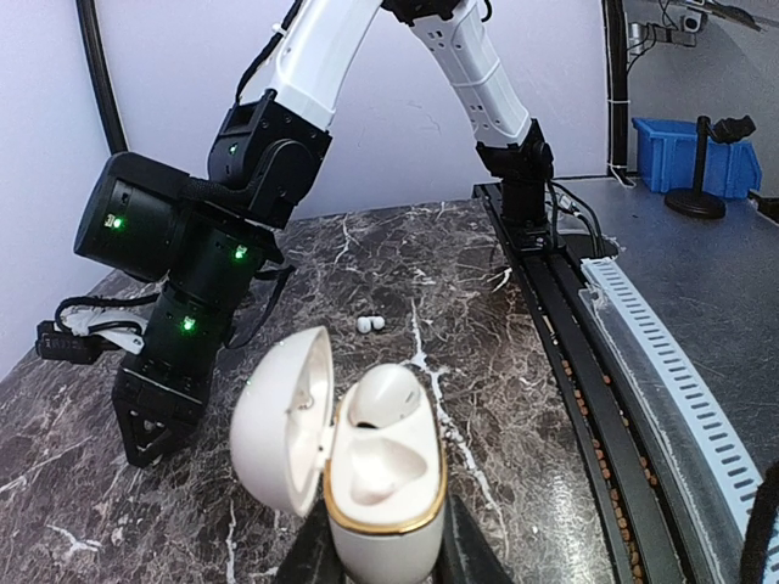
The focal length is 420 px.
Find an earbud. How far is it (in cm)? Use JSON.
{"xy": [387, 394], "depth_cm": 8.8}
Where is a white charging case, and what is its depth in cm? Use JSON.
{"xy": [385, 473], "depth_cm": 7.4}
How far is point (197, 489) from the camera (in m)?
0.27
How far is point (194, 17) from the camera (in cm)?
62.6
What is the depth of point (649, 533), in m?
0.18
